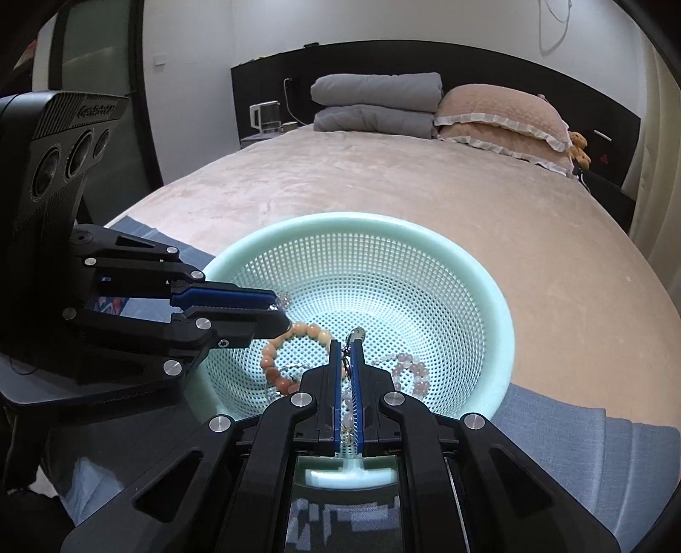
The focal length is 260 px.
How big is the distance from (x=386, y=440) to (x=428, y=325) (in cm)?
15.9

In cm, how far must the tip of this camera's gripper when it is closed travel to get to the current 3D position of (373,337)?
9.0

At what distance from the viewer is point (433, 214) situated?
0.38 meters

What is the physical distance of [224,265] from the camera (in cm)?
18.1

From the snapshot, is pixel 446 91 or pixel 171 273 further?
pixel 446 91

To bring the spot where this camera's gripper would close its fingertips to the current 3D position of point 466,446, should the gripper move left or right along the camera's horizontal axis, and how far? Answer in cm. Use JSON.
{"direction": "right", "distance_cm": 3.5}

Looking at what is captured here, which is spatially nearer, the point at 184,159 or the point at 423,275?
the point at 423,275

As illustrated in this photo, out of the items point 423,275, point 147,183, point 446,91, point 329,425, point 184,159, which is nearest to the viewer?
point 329,425

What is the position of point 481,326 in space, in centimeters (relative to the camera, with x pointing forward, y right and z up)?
(14.7, 9.0, -2.8)

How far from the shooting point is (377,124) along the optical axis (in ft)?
3.39

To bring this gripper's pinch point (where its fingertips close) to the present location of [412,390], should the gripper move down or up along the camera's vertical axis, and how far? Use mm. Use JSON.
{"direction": "down", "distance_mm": 42}

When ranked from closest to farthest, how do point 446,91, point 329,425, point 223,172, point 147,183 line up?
1. point 329,425
2. point 223,172
3. point 446,91
4. point 147,183

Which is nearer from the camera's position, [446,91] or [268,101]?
[446,91]

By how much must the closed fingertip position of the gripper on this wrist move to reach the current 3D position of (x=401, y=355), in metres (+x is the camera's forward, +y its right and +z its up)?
(0.064, 0.047, -0.020)

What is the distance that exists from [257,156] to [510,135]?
105.8 cm

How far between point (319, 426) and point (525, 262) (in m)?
0.34

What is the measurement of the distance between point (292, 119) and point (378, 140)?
1069 millimetres

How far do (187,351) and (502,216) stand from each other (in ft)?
1.58

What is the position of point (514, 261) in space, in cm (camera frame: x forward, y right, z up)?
(28.8, 22.9, 2.8)

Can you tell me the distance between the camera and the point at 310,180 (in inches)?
20.48

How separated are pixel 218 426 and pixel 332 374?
0.05 metres

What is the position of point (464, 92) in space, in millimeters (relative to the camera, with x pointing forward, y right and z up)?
(884, 589, 903)

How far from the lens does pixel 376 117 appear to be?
1014 millimetres

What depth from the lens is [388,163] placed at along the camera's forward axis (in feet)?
2.02

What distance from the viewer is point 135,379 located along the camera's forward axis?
6.2cm

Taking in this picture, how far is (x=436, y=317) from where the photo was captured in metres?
0.20

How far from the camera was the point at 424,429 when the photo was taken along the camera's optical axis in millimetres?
64
